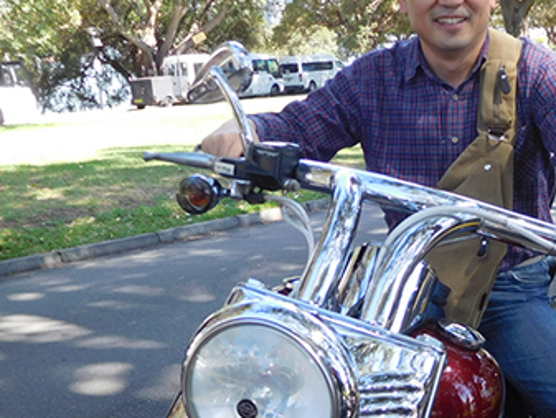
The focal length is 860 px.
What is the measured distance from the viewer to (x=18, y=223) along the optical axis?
8390 millimetres

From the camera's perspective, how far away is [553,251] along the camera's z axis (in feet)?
4.71

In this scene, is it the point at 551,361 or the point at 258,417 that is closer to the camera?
the point at 258,417

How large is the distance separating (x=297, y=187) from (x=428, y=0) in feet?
2.61

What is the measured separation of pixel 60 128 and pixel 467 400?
21.0 meters

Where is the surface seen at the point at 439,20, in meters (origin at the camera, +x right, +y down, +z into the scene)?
(0.41, -0.48, 2.17)

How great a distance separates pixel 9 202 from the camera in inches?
373

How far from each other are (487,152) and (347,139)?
556 mm

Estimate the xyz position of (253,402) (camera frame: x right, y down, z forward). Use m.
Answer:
(-0.03, 0.27, 1.21)

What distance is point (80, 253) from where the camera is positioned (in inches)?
290

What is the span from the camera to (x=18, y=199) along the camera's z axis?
9.67 metres

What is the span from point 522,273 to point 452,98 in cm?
51

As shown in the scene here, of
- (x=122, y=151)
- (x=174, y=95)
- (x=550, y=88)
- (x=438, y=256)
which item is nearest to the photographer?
(x=438, y=256)

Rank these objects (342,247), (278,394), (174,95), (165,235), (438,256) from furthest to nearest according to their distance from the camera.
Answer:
(174,95) → (165,235) → (438,256) → (342,247) → (278,394)

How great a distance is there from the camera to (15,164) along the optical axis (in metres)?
13.1

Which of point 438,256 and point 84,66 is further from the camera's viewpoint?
point 84,66

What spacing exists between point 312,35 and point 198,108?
89.5ft

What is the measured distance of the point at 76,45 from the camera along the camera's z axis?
46.2 m

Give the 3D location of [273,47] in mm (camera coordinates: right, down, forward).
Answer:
(-200, -9414, 50792)

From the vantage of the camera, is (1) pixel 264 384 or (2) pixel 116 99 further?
(2) pixel 116 99

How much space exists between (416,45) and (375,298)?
1.20m

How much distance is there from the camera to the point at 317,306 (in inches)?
51.8

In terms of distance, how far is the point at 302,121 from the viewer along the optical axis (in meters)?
2.46
